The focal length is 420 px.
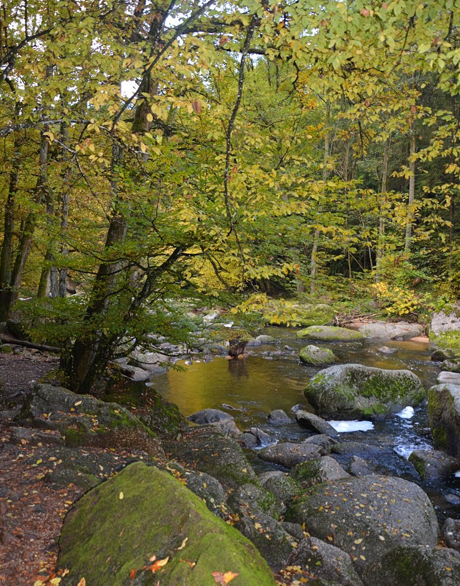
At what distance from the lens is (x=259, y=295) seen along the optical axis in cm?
463

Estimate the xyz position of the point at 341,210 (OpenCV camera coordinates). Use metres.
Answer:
(1.61, -1.20, 6.04)

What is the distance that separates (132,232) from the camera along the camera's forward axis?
713cm

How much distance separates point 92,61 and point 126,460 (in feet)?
16.4

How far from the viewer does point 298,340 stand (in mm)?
19690

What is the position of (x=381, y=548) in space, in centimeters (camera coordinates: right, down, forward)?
(167, 281, 466)

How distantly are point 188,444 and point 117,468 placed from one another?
206 centimetres

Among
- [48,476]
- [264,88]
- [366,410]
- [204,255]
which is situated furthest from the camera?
[264,88]

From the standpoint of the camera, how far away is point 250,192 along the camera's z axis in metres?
5.24

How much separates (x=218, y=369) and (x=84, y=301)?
7.82m

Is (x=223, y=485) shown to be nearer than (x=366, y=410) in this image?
Yes

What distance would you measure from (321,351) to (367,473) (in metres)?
8.37

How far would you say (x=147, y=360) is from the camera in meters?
14.9

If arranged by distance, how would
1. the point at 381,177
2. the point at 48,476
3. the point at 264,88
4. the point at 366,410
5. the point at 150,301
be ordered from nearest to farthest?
the point at 48,476 → the point at 150,301 → the point at 366,410 → the point at 264,88 → the point at 381,177

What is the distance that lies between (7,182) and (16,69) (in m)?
7.50

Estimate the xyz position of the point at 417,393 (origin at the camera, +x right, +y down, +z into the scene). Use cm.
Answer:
(494, 264, 1111)

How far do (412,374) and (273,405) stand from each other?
3878mm

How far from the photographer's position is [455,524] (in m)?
5.29

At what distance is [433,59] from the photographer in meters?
3.50

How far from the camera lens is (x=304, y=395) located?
1141cm

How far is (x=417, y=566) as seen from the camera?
4.03 metres

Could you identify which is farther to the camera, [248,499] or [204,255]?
[204,255]

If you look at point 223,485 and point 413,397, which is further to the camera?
point 413,397
